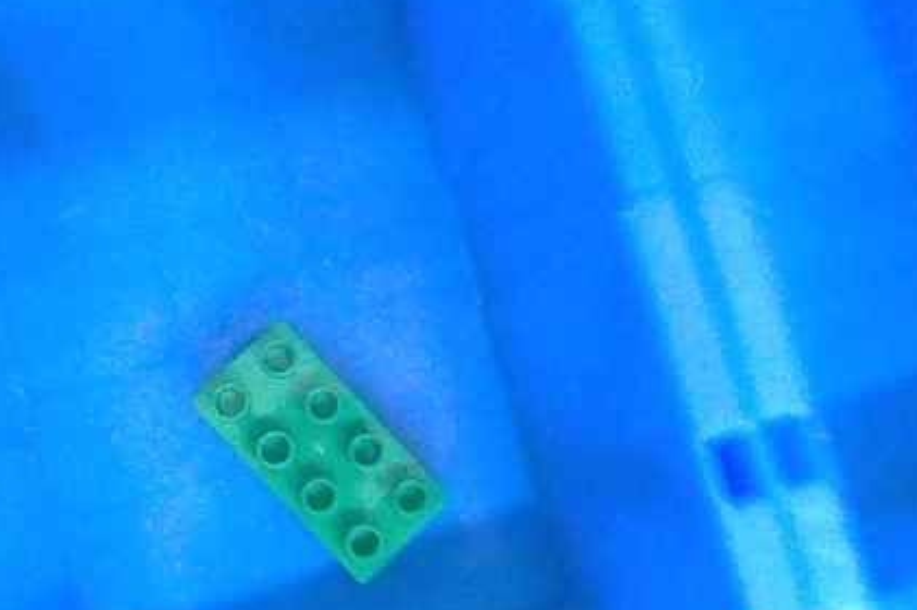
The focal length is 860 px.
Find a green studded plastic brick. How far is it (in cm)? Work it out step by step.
Pixel: (279, 406)
Opposite edges: (235, 358), (406, 541)
Apparent size = √((406 − 235)² + (541 − 358)²) = 250 px
Actual size ≈ 6.4 cm
Distance from the camera = focal length × actual size ÷ apparent size = 860 × 6.4 ÷ 250 = 22.0 cm
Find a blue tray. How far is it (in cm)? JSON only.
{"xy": [682, 173], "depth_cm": 14.3}
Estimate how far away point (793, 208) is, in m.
0.265
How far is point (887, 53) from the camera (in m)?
0.273
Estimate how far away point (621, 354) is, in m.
0.162
